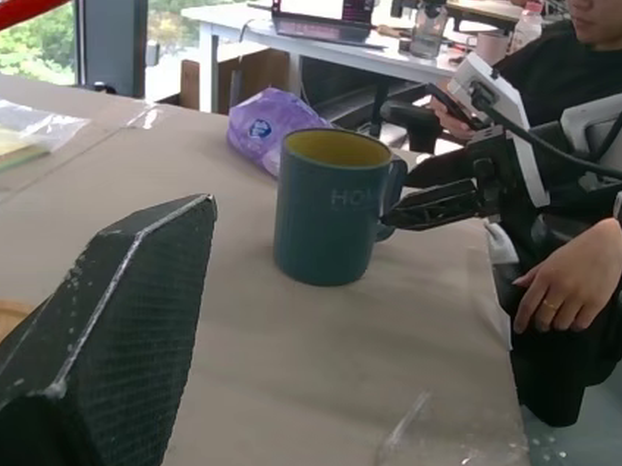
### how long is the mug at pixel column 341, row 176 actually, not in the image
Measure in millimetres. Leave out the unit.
109

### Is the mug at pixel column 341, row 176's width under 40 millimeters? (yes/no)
no

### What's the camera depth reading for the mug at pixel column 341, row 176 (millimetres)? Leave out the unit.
363

